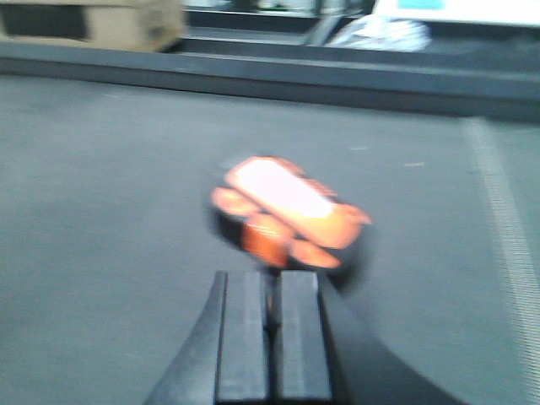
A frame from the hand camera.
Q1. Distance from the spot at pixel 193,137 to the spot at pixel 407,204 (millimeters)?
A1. Around 375 mm

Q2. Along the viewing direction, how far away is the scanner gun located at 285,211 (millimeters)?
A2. Around 254 mm

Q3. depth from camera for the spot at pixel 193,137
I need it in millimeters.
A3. Around 727 mm

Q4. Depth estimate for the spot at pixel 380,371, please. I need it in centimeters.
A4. Around 7.8 cm

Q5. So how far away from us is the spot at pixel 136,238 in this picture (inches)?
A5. Around 19.6 in

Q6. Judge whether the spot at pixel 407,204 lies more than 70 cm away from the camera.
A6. No

